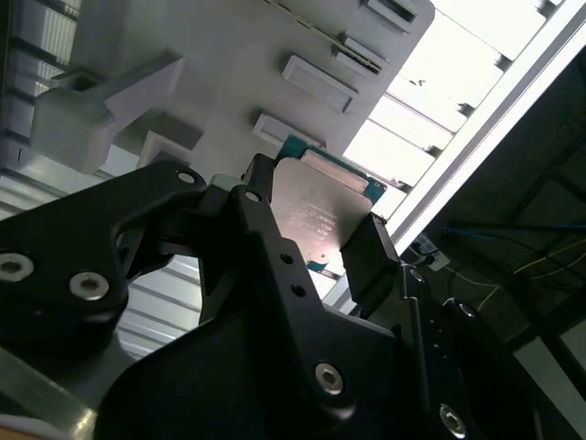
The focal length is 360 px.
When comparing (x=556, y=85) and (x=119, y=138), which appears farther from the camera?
(x=556, y=85)

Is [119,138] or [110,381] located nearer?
[110,381]

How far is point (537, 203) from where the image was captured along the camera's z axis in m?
1.221

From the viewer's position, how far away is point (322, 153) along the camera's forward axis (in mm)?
137

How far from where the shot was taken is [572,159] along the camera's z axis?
3.734ft

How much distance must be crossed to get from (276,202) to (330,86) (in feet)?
0.506

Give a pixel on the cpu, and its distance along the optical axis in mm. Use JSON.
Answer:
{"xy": [316, 214], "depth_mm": 146}

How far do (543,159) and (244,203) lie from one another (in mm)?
1336

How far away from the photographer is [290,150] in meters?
0.136

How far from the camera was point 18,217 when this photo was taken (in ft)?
0.217

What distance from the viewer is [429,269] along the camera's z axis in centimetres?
142.2

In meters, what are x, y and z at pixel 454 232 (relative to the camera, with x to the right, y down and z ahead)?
(0.571, 0.050, 1.264)

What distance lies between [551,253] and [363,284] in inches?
60.89

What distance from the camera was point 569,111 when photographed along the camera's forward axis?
1065 mm

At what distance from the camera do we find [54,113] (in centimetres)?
14.8

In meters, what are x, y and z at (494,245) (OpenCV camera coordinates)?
(0.745, 0.099, 1.319)

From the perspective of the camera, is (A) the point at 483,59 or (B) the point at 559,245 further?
(B) the point at 559,245

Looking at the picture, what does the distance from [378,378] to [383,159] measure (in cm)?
25.7
